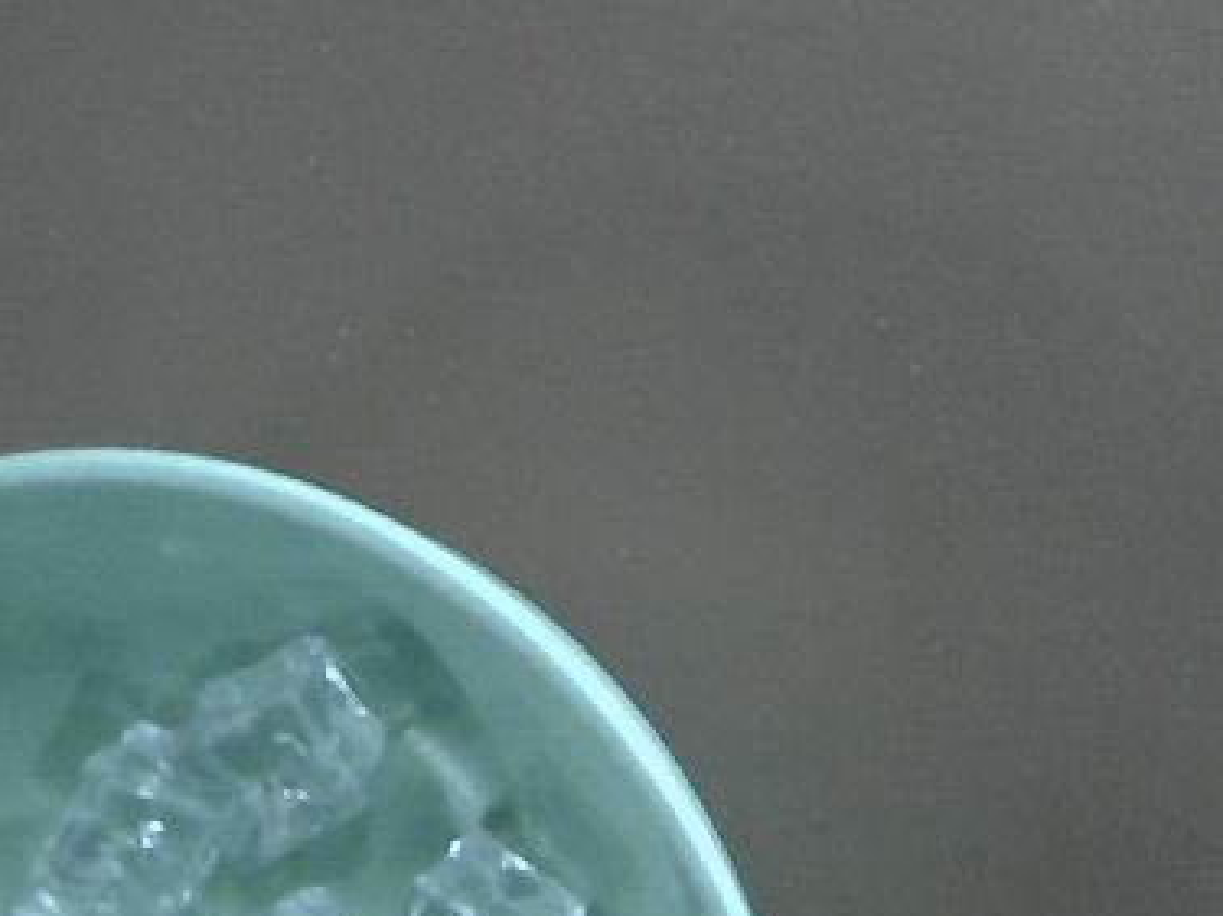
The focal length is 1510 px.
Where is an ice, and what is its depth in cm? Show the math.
Location: (278, 731)
Endpoints: (244, 669), (324, 829)
Size in pixels = √((324 − 244)² + (829 − 669)²) = 179 px
Physical size ≈ 2.2 cm
Distance = focal length × physical size ÷ size in pixels = 1510 × 2.2 ÷ 179 = 18.6 cm
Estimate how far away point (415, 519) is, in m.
0.199
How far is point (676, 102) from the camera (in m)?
0.195
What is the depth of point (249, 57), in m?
0.207
